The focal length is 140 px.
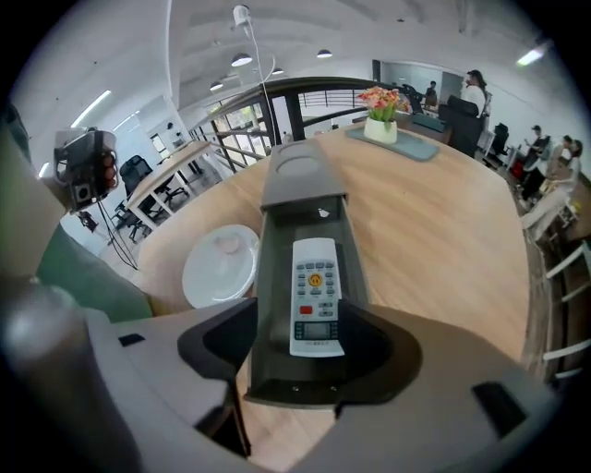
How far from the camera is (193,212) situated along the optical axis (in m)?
0.332

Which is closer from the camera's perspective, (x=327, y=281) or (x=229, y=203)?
(x=327, y=281)

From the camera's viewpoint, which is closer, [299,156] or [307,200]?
[307,200]

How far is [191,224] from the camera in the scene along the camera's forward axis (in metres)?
0.303

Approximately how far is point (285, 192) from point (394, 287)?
0.191 m

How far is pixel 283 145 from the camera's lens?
31.5cm

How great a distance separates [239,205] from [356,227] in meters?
0.252

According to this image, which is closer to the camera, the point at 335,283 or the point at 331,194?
the point at 335,283

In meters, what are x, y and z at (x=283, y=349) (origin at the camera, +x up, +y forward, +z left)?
(-0.125, 0.124, 0.014)

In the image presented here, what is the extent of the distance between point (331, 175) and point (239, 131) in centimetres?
102.6

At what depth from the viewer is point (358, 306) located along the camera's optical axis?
7.6cm

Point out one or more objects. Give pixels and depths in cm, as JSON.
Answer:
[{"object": "white round dish", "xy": [219, 262], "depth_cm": 20.7}, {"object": "white remote control", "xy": [316, 294], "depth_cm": 13.4}, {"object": "long grey storage box", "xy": [300, 170], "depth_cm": 22.3}]

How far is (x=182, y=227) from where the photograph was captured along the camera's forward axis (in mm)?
304

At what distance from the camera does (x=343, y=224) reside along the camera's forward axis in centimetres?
17.8

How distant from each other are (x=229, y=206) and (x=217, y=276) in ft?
0.592

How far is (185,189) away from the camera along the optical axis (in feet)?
7.635

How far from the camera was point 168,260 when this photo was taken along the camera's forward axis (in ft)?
0.809

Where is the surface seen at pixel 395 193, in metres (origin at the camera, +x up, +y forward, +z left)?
(0.083, 0.246, -0.203)
